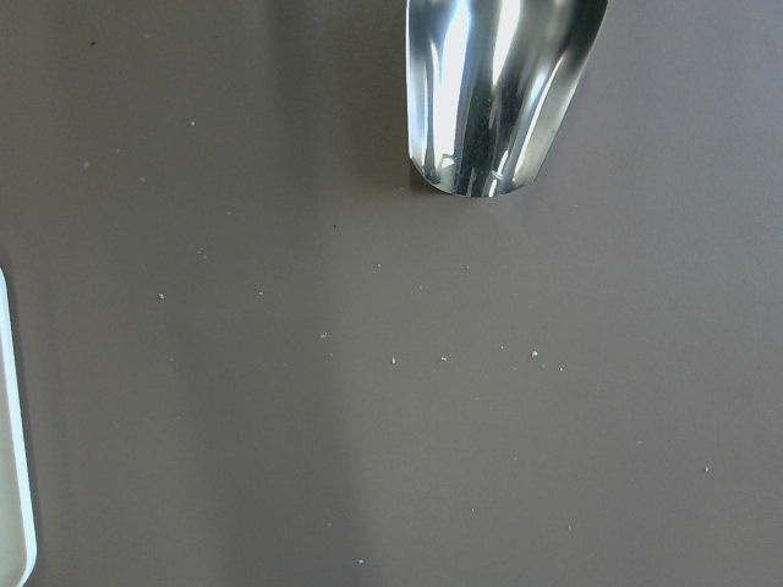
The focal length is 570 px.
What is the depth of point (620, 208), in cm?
32.0
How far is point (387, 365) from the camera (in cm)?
32.9
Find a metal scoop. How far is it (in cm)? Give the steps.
Position in the image: (496, 66)
Edge pixels: (408, 98), (570, 98)
Apparent size = 570 − 408 = 162 px
Physical size ≈ 8.6 cm
Distance from the camera = focal length × physical size / apparent size = 570 × 8.6 / 162 = 30.3 cm
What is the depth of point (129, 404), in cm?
33.3
